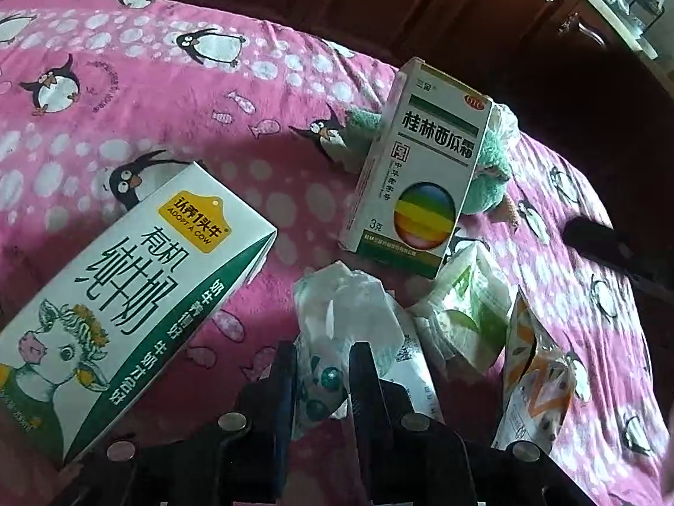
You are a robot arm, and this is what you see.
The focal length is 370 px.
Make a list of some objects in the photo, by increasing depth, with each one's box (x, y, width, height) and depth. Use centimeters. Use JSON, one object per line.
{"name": "green white milk carton", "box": [339, 58, 157, 220], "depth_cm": 17.0}
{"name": "green plush toy", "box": [342, 105, 177, 126], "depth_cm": 20.8}

